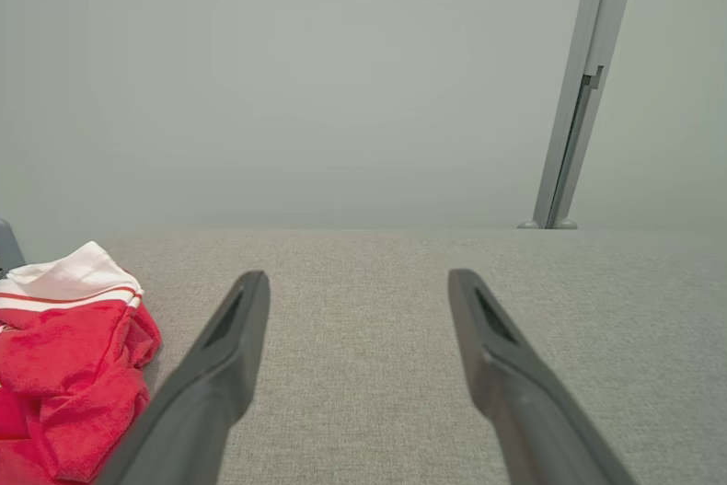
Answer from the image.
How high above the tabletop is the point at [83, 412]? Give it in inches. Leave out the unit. 2
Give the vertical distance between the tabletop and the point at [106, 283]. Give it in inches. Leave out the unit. 2
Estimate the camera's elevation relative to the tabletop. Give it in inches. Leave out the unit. 9
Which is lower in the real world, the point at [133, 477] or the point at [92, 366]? point at [92, 366]
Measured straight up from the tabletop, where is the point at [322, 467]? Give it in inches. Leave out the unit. 0
